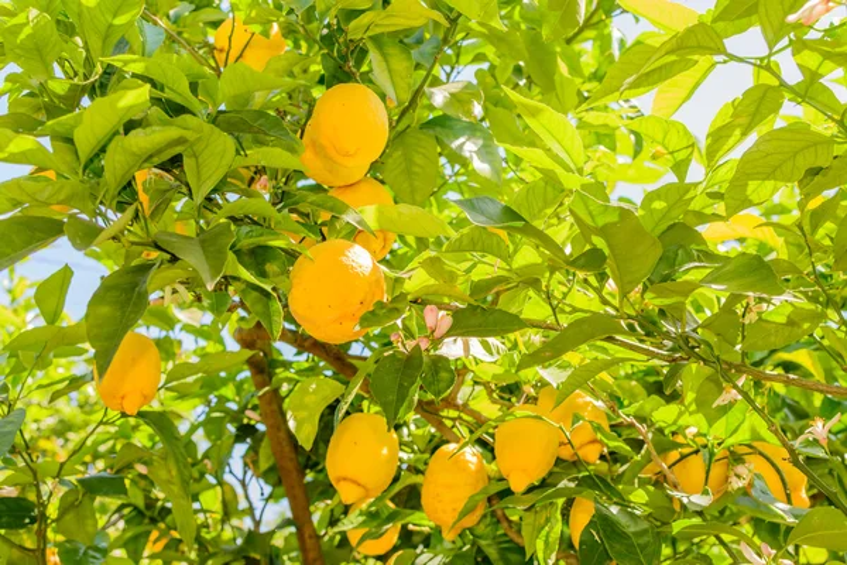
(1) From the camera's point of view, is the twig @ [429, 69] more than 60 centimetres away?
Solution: Yes.
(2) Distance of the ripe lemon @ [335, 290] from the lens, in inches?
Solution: 38.6 inches.
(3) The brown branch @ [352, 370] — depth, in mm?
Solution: 1344 millimetres.
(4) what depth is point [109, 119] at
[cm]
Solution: 91.6 centimetres.
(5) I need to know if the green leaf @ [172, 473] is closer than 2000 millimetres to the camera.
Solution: Yes.
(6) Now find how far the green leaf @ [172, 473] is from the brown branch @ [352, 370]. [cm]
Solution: 19.5 centimetres.
